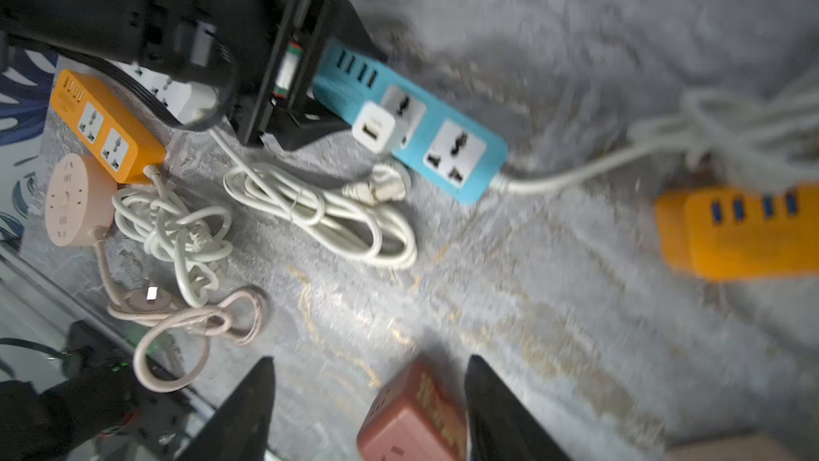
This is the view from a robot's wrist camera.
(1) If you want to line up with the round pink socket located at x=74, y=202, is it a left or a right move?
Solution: left
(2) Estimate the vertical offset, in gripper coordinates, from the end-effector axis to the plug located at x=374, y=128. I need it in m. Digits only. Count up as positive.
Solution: 0.036
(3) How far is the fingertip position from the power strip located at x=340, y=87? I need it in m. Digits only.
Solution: 0.200
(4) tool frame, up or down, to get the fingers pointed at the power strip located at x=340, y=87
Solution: up
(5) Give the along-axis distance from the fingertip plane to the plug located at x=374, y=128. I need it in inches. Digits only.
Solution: 5.6
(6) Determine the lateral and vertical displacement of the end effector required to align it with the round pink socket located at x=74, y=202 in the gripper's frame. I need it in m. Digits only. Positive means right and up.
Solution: (-0.329, -0.063)
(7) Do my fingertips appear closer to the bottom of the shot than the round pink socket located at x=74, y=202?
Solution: yes
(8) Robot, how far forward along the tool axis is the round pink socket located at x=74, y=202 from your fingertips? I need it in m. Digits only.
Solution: 0.233
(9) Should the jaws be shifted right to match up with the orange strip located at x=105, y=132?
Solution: no
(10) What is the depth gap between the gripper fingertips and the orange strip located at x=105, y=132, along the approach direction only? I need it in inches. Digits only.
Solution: 10.3
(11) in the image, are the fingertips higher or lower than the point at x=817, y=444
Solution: higher
